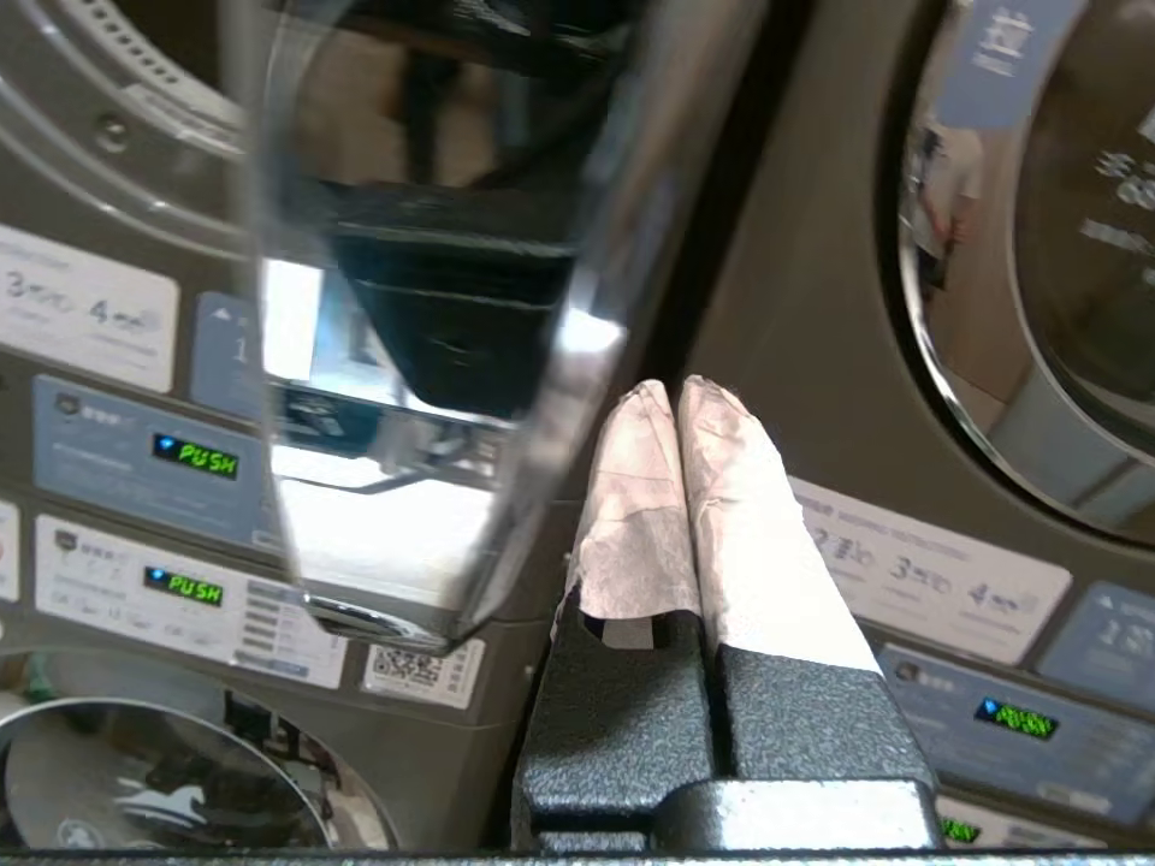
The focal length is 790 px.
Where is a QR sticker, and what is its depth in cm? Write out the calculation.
Position in the image: (407, 675)
Edges: (368, 655), (477, 675)
Apparent size = sqrt((477 - 368)^2 + (675 - 655)^2) = 111 px
True size ≈ 10.3 cm
Distance = focal length * true size / apparent size = 790 * 10.3 / 111 = 73.3 cm
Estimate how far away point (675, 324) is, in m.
0.609
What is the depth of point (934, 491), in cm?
59.3
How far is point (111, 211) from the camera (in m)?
0.566
